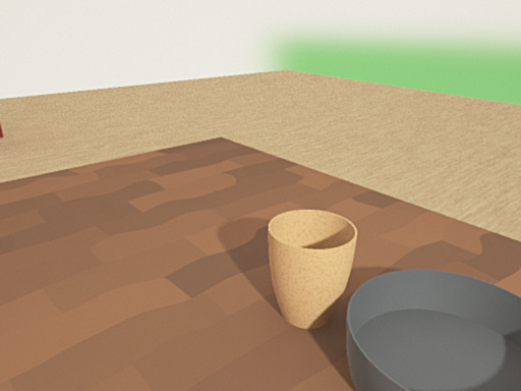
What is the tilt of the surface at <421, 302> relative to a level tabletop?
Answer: ~80°
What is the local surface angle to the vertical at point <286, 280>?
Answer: ~7°
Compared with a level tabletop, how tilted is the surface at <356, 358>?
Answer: ~86°
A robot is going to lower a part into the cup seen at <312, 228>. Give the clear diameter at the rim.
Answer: ~5.4 cm
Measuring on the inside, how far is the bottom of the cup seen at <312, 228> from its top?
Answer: ~5.8 cm
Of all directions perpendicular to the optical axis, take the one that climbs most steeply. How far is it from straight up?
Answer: ~23°
